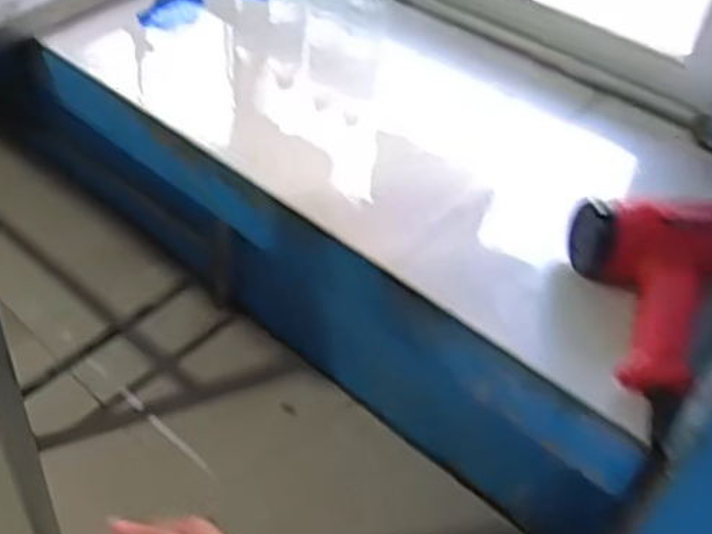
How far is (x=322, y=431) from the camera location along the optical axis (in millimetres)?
1715

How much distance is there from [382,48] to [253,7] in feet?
0.73

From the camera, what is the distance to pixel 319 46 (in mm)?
1239

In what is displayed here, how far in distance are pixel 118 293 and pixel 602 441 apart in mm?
1245

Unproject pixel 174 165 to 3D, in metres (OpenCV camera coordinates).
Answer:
(-0.214, -0.119, 0.934)

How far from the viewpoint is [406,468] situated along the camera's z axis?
1666 millimetres

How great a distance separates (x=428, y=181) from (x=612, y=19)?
0.36m

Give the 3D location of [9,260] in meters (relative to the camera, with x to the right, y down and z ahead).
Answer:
(-0.967, -0.019, 2.150)

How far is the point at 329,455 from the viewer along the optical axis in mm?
1720

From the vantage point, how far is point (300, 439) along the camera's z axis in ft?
5.66

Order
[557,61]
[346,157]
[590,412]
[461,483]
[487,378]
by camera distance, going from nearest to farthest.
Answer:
[590,412] → [487,378] → [557,61] → [346,157] → [461,483]

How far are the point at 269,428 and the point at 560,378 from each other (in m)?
1.11

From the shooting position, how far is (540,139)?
3.709 ft

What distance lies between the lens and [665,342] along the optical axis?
710 millimetres

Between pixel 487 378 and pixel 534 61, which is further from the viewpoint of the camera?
pixel 534 61

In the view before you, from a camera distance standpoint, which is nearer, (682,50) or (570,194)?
(682,50)

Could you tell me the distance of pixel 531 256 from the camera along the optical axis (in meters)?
1.22

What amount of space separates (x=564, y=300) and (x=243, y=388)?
3.497 ft

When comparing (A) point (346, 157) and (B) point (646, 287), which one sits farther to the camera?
(A) point (346, 157)

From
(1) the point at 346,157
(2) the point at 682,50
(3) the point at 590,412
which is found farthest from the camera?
(1) the point at 346,157

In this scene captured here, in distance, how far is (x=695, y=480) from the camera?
0.60 meters

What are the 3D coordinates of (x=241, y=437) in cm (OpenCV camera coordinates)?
(-25.0, 37.1, 173.6)

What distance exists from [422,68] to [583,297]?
53.2cm
